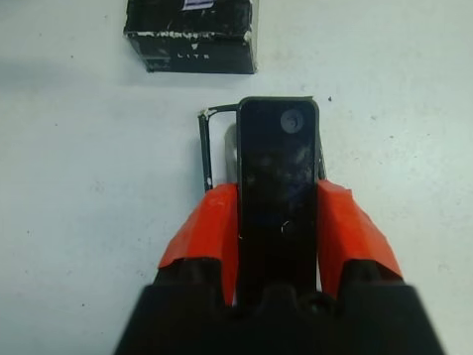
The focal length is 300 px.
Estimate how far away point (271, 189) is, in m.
0.113
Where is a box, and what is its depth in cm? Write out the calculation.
Pixel: (190, 23)
Endpoints: (127, 13), (256, 16)
Apparent span = sqrt((256 - 127)^2 + (16 - 13)^2) = 129 px
Physical span: about 5.5 cm
Depth = focal length * physical span / apparent span = 300 * 5.5 / 129 = 12.8 cm
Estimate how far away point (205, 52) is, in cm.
13.1
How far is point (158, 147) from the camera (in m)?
0.143
